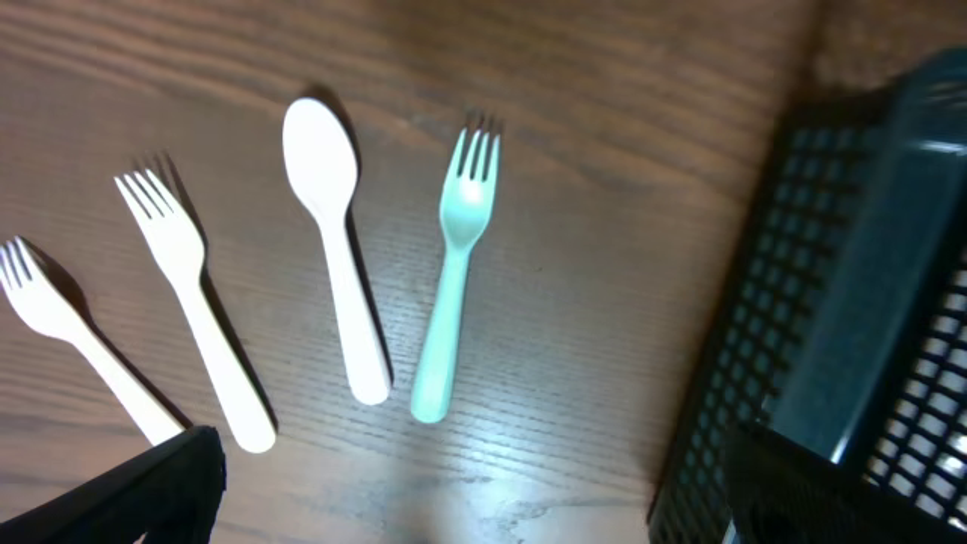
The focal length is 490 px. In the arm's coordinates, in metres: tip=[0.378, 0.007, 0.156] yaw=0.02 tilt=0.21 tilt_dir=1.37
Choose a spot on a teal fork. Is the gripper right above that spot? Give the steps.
Teal fork: at (472, 174)
Going straight down, the gripper lands at: (471, 261)
Error right in the image ≈ 0.000 m
Error up in the image ≈ 0.043 m
Image right, in the arm's axes = (cos(yaw), sin(yaw)) = (cos(0.02), sin(0.02)) = (1.000, 0.020)
Image up, in the arm's axes = (-sin(yaw), cos(yaw)) = (-0.020, 1.000)
Move = error right × image right + error up × image up = 0.000 × (1.000, 0.020) + 0.043 × (-0.020, 1.000) = (-0.001, 0.043) m
Target = tip + move = (0.378, 0.007) + (-0.001, 0.043) = (0.377, 0.050) m
Length of the move = √((-0.001)² + 0.043²) = 0.043 m
Lined up (within 0.02 m)? 0.043 ≥ 0.02, so no
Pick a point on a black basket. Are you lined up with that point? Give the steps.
Black basket: at (834, 361)
Going straight down, the gripper lands at: (471, 261)
Error right in the image ≈ 0.205 m
Error up in the image ≈ -0.059 m
Image right, in the arm's axes = (cos(yaw), sin(yaw)) = (cos(0.02), sin(0.02)) = (1.000, 0.020)
Image up, in the arm's axes = (-sin(yaw), cos(yaw)) = (-0.020, 1.000)
Move = error right × image right + error up × image up = 0.205 × (1.000, 0.020) + (-0.059) × (-0.020, 1.000) = (0.206, -0.055) m
Target = tip + move = (0.378, 0.007) + (0.206, -0.055) = (0.584, -0.048) m
Length of the move = √(0.206² + (-0.055)²) = 0.213 m
Lined up (within 0.02 m)? 0.213 ≥ 0.02, so no
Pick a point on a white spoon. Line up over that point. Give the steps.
White spoon: at (318, 145)
Going straight down, the gripper lands at: (471, 261)
Error right in the image ≈ -0.072 m
Error up in the image ≈ 0.055 m
Image right, in the arm's axes = (cos(yaw), sin(yaw)) = (cos(0.02), sin(0.02)) = (1.000, 0.020)
Image up, in the arm's axes = (-sin(yaw), cos(yaw)) = (-0.020, 1.000)
Move = error right × image right + error up × image up = -0.072 × (1.000, 0.020) + 0.055 × (-0.020, 1.000) = (-0.073, 0.054) m
Target = tip + move = (0.378, 0.007) + (-0.073, 0.054) = (0.305, 0.061) m
Length of the move = √((-0.073)² + 0.054²) = 0.091 m
Lined up before the move (within 0.02 m)? 0.091 ≥ 0.02, so no
